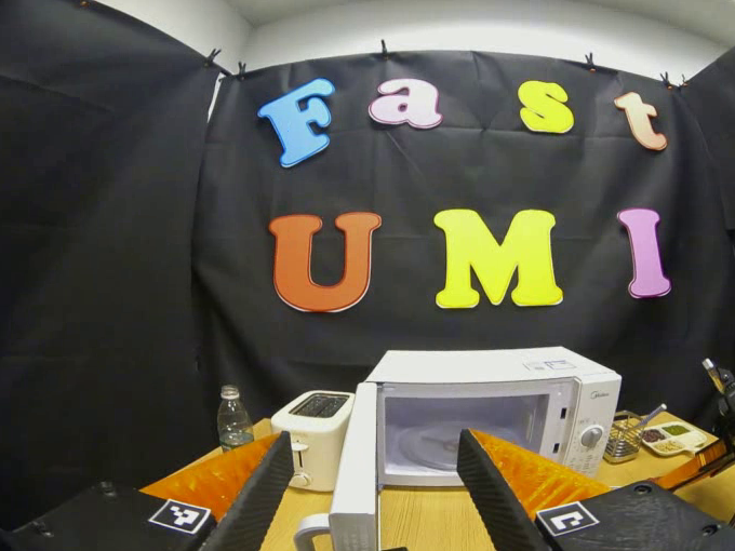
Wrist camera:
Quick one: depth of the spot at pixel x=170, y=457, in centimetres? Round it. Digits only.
68
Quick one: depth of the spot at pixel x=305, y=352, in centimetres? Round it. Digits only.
86
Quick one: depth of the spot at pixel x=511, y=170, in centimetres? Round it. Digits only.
86
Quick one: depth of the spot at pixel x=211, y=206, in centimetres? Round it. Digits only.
87
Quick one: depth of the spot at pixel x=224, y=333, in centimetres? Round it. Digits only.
87
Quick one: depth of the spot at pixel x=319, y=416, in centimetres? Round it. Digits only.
50
